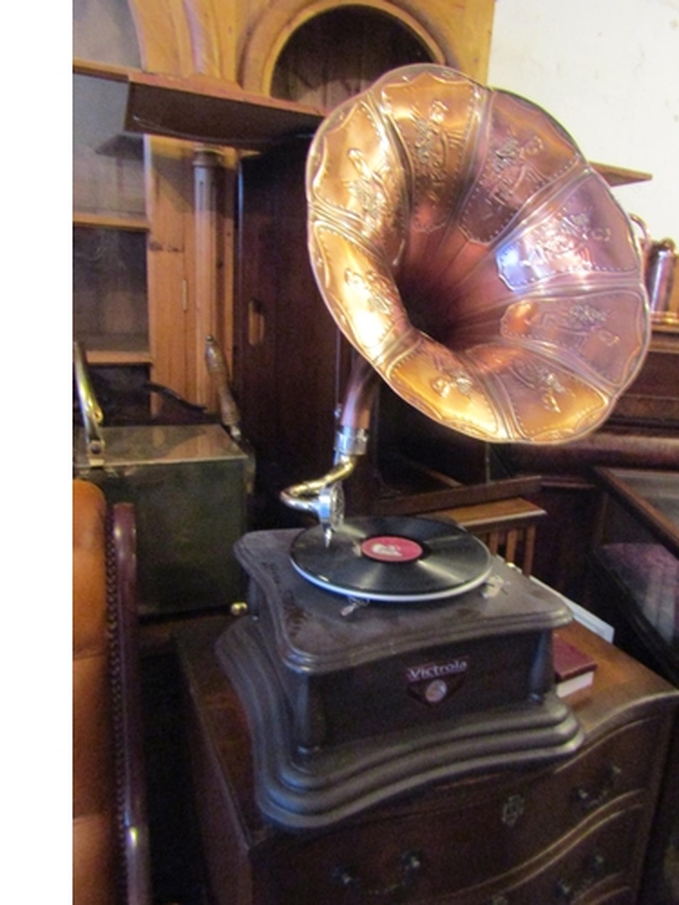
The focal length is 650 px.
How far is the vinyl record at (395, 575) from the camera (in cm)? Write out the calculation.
Endpoints: (290, 559), (492, 559)
True size: about 25.6 cm
Size in the image = 492 - 290 = 202 px
Depth = focal length * true size / size in the image = 650 * 25.6 / 202 = 82.4 cm
